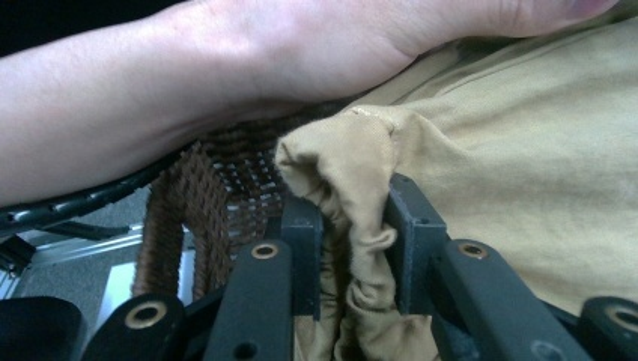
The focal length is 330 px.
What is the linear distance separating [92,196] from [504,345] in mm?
195

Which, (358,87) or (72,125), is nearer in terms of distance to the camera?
(358,87)

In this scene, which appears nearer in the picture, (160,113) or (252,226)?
(160,113)

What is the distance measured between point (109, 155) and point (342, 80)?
0.121 meters

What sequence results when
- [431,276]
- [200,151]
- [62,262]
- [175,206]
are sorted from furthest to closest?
[62,262]
[200,151]
[175,206]
[431,276]

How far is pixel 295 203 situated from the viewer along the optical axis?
0.089 m

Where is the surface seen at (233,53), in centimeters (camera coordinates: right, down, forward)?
(-3.4, -5.1, 13.2)

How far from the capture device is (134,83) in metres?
0.141

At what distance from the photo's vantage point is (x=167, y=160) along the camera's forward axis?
18.6 centimetres

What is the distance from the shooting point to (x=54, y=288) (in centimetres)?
104.6

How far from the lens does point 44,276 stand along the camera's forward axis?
1.078 meters

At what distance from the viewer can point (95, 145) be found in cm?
15.5

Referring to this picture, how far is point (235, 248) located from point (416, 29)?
225 mm

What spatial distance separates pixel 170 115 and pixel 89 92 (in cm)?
3.4

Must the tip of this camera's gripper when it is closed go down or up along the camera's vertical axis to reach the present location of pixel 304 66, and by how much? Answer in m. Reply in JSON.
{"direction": "up", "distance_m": 0.051}

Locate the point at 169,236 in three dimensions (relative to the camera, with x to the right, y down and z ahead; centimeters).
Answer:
(-8.0, 3.1, 17.5)

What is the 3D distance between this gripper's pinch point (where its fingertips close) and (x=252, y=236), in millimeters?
193

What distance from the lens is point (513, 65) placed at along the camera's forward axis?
0.386ft

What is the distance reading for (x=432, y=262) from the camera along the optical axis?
0.240 ft

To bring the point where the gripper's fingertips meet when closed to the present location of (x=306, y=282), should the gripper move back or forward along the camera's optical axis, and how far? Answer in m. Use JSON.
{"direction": "back", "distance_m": 0.035}

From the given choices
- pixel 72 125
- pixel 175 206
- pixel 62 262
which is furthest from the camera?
pixel 62 262

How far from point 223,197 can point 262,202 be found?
0.037 meters

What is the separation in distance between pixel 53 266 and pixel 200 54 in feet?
4.359

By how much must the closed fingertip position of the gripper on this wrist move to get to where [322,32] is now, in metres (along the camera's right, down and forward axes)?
(-0.007, -0.062, 0.009)

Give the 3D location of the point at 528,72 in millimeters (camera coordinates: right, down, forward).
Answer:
(74, -38, 115)

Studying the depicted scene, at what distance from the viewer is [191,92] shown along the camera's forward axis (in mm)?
143

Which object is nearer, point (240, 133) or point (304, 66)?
point (304, 66)
